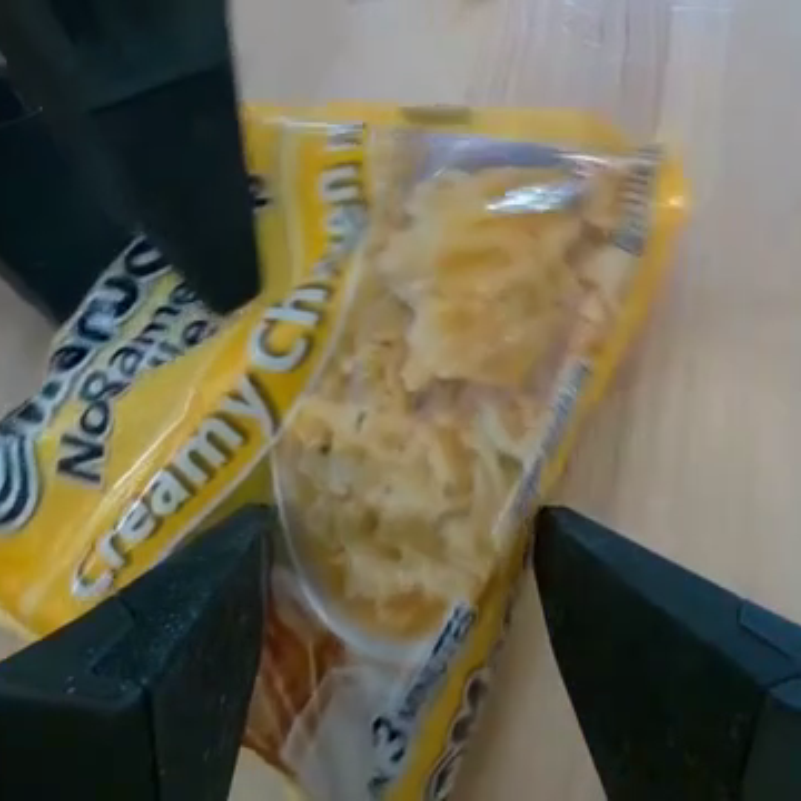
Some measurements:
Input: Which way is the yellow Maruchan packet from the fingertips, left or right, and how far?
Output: Left 0.3 centimetres
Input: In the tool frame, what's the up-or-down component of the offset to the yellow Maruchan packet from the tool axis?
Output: Up 1.8 centimetres
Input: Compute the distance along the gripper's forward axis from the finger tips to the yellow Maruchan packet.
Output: 0.8 centimetres
